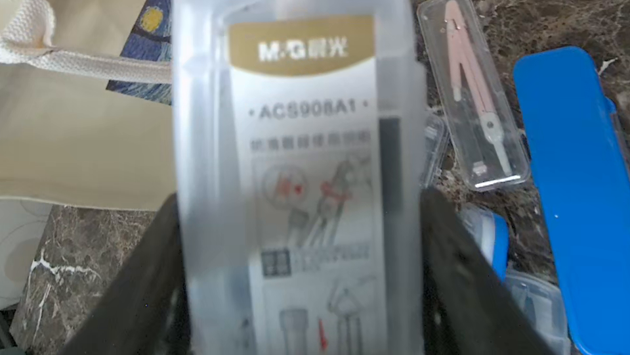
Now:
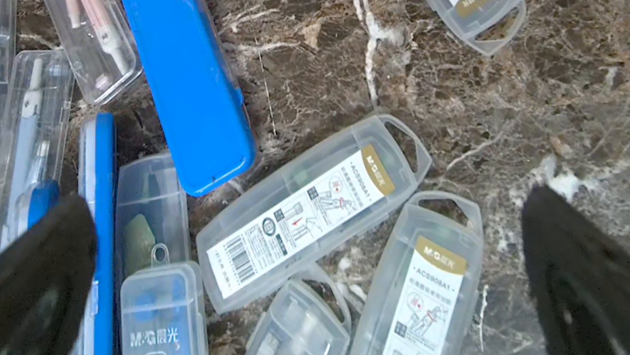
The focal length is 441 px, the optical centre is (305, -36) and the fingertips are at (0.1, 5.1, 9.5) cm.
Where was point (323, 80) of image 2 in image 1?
out of view
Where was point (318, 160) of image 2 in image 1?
out of view
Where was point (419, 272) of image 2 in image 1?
out of view
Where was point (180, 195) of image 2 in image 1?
[563, 341]
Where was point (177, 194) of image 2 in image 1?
[559, 338]
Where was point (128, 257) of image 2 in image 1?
out of view
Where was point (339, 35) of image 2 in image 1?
out of view
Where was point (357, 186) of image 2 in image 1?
out of view
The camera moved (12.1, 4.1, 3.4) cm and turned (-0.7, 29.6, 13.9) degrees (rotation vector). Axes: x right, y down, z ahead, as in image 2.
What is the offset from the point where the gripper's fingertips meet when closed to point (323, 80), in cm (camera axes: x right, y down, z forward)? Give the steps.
In image 1: out of view, so can't triangulate
Depth by eye: about 27.1 cm
Right of the camera: about 1.2 cm
Down from the camera: about 6.7 cm
From the fingertips = (right, down, depth) - fingertips = (1.2, 6.7, 27.1) - (0.1, 5.1, 9.5) = (1.1, 1.6, 17.6) cm
Is that point where the fingertips would close? no
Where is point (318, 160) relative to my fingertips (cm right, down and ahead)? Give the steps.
In image 1: out of view, so can't triangulate
Depth by eye: about 24.3 cm
Right of the camera: about 0.7 cm
Down from the camera: about 10.1 cm
From the fingertips = (right, down, depth) - fingertips = (0.7, 10.1, 24.3) - (0.1, 5.1, 9.5) = (0.6, 5.0, 14.8) cm
Is that point where the fingertips would close? no
